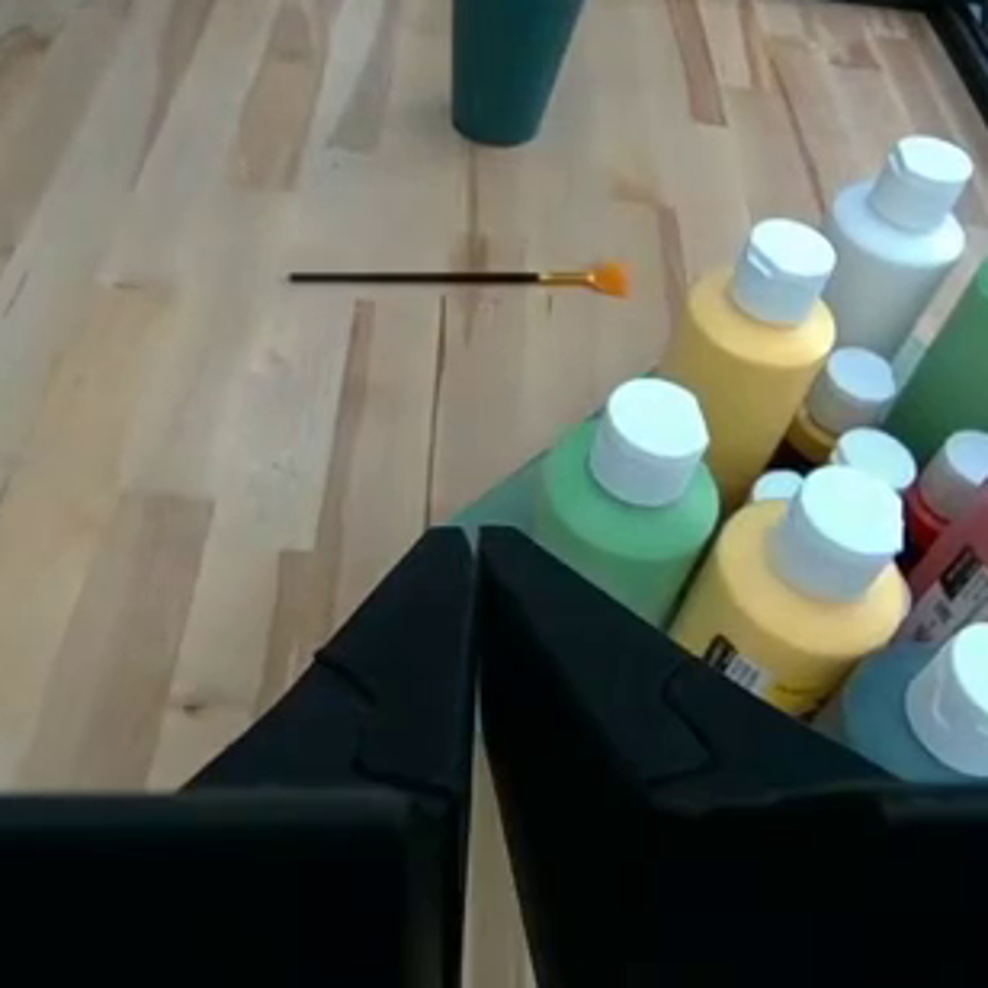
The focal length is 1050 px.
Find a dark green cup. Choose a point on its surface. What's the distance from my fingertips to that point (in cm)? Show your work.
Where the fingertips would meet: pixel (498, 578), depth ≈ 10.9 cm
Dark green cup: pixel (511, 24), depth ≈ 56.2 cm
Ahead = object depth − fingertip depth = 56.2 − 10.9 = 45.3 cm
Right of the fingertips ≈ 5.1 cm
Down from the fingertips ≈ -22.2 cm
Distance = √(ahead² + right² + down²) = √(45.3² + 5.1² + (-22.2)²) = 50.7 cm
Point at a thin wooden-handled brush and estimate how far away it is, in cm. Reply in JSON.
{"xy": [604, 277], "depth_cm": 55.9}
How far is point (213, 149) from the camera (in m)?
0.605
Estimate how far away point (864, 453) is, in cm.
35.3
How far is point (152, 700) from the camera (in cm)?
37.6
